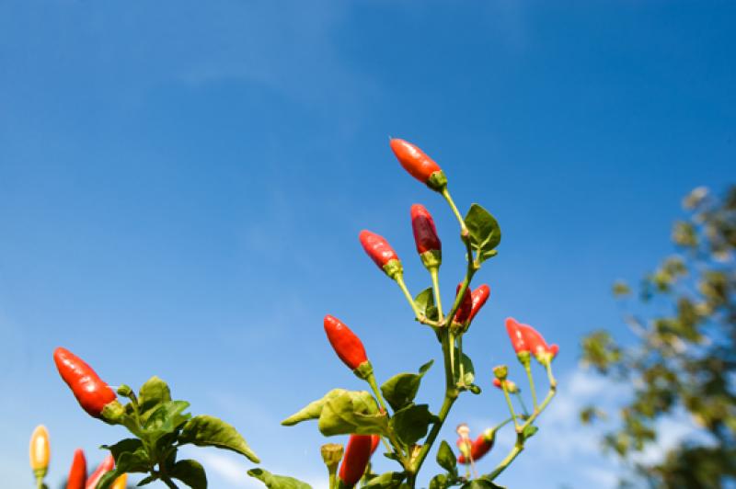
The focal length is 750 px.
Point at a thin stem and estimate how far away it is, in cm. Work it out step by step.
Position in the image: (437, 290)
Endpoints: (433, 267), (441, 321)
Apparent size = sqrt((441 - 433)**2 + (321 - 267)**2) = 55 px
Actual size ~ 1.9 cm
Depth = focal length * actual size / apparent size = 750 * 1.9 / 55 = 25.9 cm
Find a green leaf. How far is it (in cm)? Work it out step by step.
Position in the image: (215, 436)
Endpoints: (184, 425), (259, 460)
Apparent size = sqrt((259 - 184)**2 + (460 - 425)**2) = 83 px
Actual size ~ 2.8 cm
Depth = focal length * actual size / apparent size = 750 * 2.8 / 83 = 25.3 cm
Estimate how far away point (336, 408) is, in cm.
23.0
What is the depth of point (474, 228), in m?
0.250
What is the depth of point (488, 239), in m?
0.250
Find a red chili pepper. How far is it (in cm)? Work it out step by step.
Position in the image: (84, 382)
Endpoints: (56, 348), (104, 407)
Apparent size = sqrt((104 - 56)**2 + (407 - 348)**2) = 76 px
Actual size ~ 2.5 cm
Depth = focal length * actual size / apparent size = 750 * 2.5 / 76 = 24.7 cm
